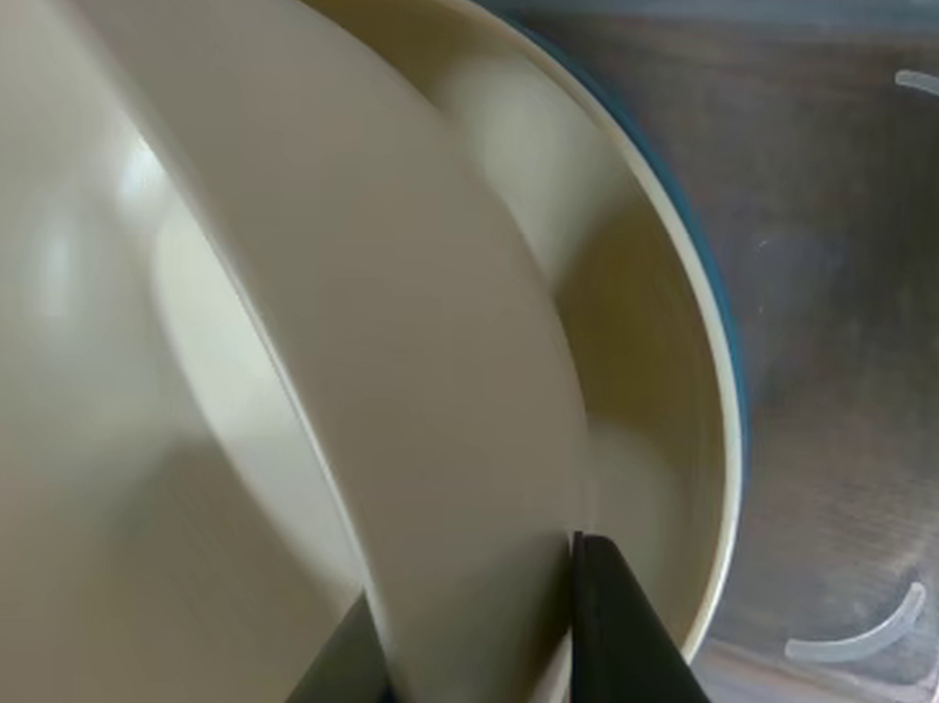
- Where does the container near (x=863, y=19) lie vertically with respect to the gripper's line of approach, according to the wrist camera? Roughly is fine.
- 5 centimeters up.
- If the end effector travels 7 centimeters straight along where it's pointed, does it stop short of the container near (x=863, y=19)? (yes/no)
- Yes.
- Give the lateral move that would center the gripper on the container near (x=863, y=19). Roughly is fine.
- 9 centimeters to the right.
